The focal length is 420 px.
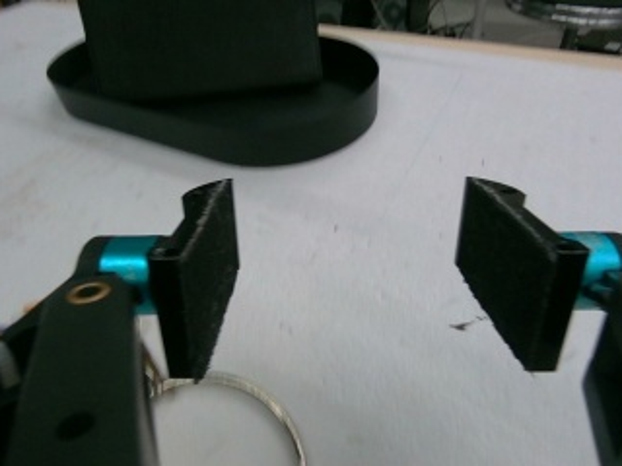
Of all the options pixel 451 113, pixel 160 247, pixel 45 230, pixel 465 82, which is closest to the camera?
pixel 160 247

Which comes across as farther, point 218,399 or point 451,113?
point 451,113

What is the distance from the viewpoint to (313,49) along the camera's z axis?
1.097ft

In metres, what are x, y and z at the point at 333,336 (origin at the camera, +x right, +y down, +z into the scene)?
(0.010, 0.045, 0.183)

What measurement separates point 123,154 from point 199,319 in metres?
0.260

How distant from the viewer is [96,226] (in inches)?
9.84

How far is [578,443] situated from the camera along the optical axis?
0.144 m

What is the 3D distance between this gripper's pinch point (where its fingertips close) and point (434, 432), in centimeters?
8.4

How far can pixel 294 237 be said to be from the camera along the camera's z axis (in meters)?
0.229

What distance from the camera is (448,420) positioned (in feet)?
0.504

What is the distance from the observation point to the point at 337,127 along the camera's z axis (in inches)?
10.58

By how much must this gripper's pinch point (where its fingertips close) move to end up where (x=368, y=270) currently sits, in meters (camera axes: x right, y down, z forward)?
(0.018, 0.012, 0.096)

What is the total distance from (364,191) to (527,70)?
208 millimetres

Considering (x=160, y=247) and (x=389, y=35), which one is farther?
(x=389, y=35)

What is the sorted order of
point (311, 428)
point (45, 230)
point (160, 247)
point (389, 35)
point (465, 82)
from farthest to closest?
point (389, 35) → point (465, 82) → point (45, 230) → point (311, 428) → point (160, 247)

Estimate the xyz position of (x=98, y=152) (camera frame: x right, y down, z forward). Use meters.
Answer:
(-0.156, -0.059, 0.310)

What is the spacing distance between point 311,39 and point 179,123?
0.131 meters

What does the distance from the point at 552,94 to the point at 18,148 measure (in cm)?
41.1

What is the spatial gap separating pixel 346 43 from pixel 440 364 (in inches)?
10.63

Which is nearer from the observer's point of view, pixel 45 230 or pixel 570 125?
pixel 45 230

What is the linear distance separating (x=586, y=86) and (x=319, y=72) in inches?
8.12

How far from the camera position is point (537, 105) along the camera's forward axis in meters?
0.306

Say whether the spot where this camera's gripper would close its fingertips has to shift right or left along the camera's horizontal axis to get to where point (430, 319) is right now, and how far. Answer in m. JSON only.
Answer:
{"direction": "right", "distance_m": 0.043}

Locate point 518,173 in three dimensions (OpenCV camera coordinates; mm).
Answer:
(124, -36, 252)

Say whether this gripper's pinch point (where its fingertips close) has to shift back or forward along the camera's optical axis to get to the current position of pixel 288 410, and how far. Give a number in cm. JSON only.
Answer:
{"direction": "forward", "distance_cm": 4.9}

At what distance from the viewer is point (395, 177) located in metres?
0.259

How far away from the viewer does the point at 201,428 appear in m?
0.159
